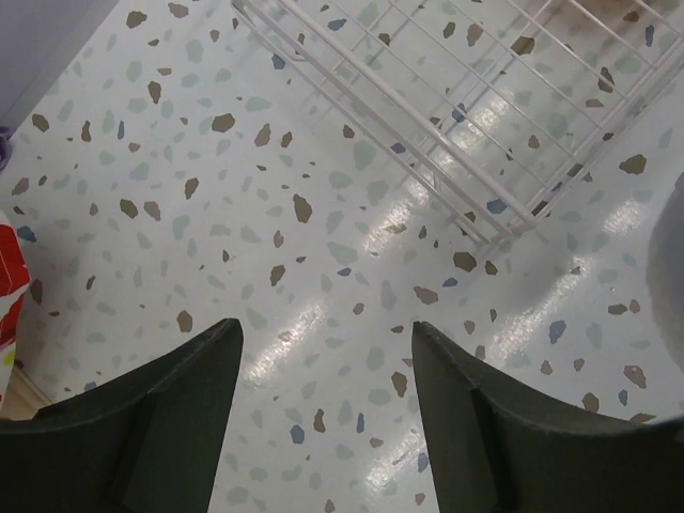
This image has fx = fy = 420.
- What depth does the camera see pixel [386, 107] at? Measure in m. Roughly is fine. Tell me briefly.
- Roughly 0.34 meters.
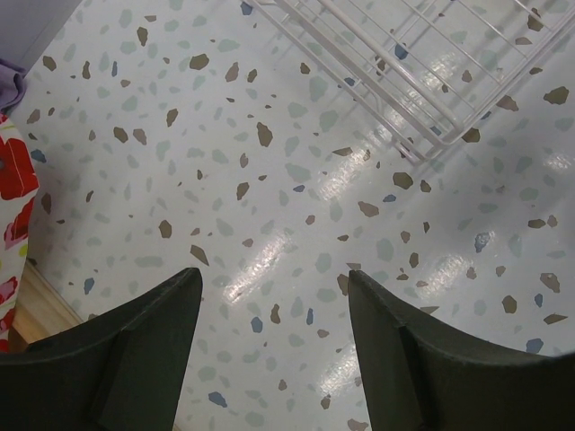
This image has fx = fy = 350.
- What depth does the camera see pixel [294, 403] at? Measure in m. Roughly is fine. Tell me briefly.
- Roughly 0.34 meters.
